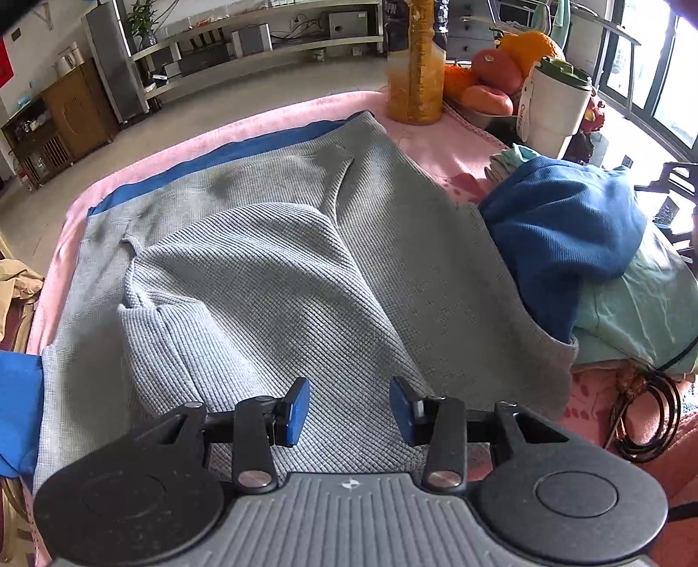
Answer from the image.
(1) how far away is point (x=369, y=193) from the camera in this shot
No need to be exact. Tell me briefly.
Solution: Point (x=369, y=193) sits 0.31 meters from the camera.
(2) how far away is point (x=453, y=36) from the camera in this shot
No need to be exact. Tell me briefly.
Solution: Point (x=453, y=36) sits 1.55 meters from the camera.
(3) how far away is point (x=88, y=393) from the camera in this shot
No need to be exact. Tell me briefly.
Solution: Point (x=88, y=393) sits 0.20 meters from the camera.
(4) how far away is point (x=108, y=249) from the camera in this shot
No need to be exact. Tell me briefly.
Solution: Point (x=108, y=249) sits 0.30 meters from the camera.
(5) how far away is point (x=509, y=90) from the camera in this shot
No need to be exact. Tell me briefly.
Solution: Point (x=509, y=90) sits 0.38 meters from the camera.
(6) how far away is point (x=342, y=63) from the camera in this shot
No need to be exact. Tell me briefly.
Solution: Point (x=342, y=63) sits 1.75 meters from the camera.
